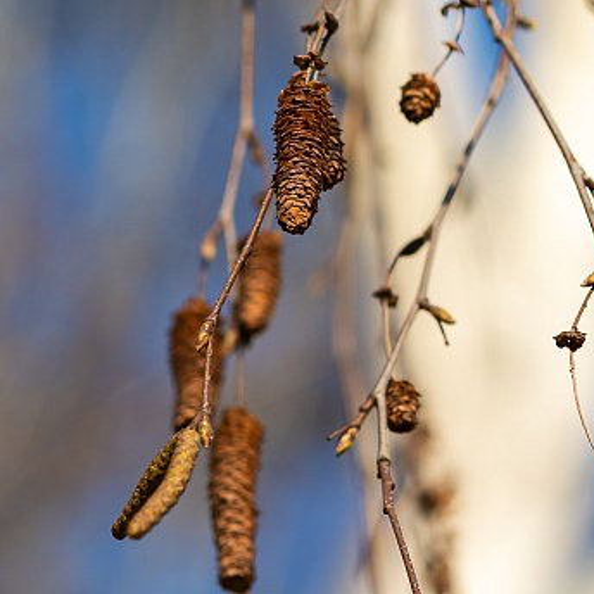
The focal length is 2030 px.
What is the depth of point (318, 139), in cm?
30.8
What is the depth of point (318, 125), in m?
0.31
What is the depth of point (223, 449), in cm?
36.0
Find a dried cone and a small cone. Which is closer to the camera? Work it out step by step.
Dried cone: pixel (304, 151), depth ≈ 30.4 cm
Small cone: pixel (235, 496), depth ≈ 35.2 cm
Depths: 30.4 < 35.2
Closer to the camera: dried cone
